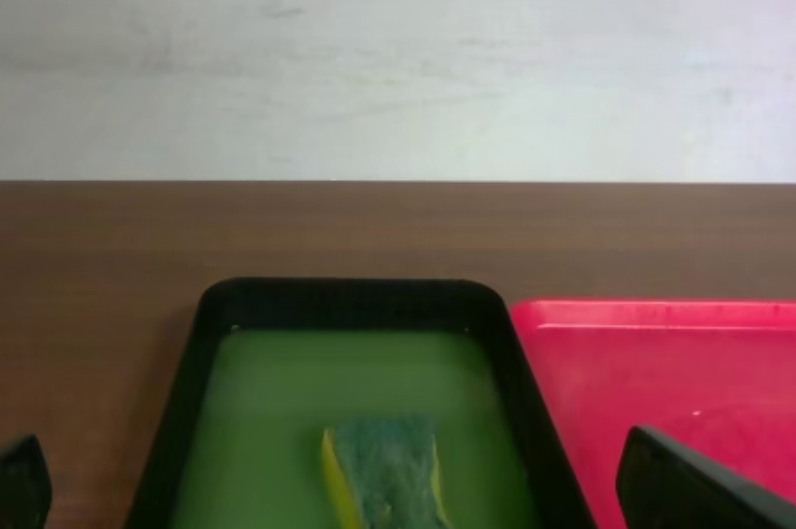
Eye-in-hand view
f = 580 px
With the gripper as reference, the wet red tray at 768,381 sits to the right.
For the fingertips to be even with the sponge at 378,451, the arm must advance 13.1 centimetres.
The side-to-side move that centers the gripper on the sponge at 378,451 is 1.9 centimetres right.
